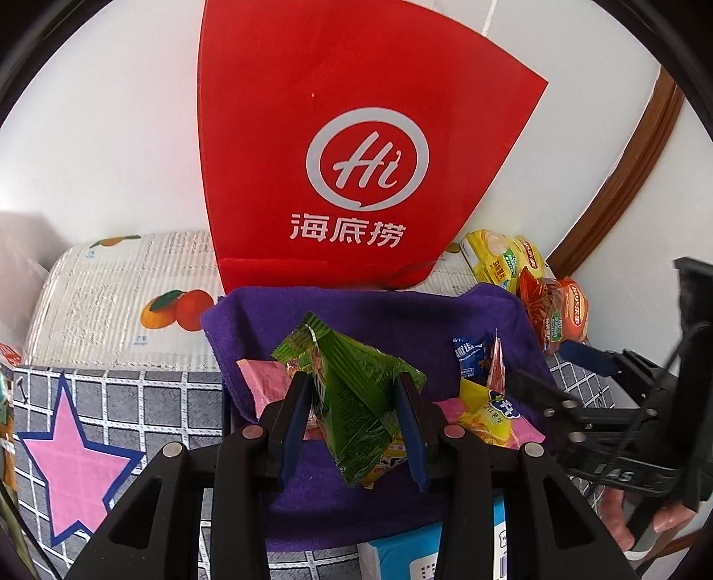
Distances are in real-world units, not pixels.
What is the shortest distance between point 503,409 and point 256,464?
0.650ft

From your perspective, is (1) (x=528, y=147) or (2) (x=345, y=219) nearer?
(2) (x=345, y=219)

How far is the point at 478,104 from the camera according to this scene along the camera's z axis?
127 millimetres

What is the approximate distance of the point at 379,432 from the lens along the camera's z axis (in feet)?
0.38

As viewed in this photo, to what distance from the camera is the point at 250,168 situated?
15.3 cm

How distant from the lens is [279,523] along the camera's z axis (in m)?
0.15

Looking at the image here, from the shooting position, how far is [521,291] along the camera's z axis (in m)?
0.32

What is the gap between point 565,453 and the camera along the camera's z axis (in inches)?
3.22

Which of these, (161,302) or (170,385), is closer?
(170,385)

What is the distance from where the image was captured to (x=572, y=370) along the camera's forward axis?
1.057 ft

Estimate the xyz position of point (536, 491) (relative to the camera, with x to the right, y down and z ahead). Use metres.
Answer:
(0.047, 0.046, 0.046)

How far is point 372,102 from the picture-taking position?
126 millimetres

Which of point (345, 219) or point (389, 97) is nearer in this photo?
point (389, 97)

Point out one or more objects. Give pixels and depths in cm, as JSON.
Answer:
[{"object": "green snack packet", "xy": [357, 402], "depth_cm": 10.8}, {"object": "purple cloth", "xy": [379, 312], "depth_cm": 26.2}, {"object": "tall red paper bag", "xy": [357, 156], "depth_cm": 15.8}]

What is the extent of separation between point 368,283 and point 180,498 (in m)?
0.25

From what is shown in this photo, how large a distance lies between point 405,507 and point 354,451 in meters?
0.13

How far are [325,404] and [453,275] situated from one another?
0.32 m

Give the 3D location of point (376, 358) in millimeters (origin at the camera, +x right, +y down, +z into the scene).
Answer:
(11, 21, 115)
